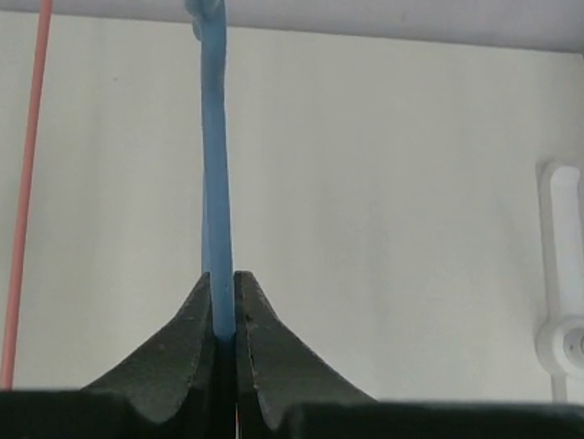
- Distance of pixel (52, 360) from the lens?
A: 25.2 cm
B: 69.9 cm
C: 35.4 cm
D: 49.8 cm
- D: 49.8 cm
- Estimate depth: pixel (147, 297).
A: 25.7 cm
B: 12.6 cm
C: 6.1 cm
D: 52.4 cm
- D: 52.4 cm
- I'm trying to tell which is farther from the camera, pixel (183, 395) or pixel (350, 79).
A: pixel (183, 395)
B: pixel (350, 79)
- B: pixel (350, 79)
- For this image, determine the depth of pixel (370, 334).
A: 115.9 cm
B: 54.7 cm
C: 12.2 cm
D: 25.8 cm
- B: 54.7 cm
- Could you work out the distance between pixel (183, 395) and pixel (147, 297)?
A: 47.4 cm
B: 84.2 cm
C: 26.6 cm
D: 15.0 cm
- A: 47.4 cm
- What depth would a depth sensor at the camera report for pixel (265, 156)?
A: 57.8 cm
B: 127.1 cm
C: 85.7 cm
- A: 57.8 cm
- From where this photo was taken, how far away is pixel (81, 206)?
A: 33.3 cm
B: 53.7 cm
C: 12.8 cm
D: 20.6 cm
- B: 53.7 cm
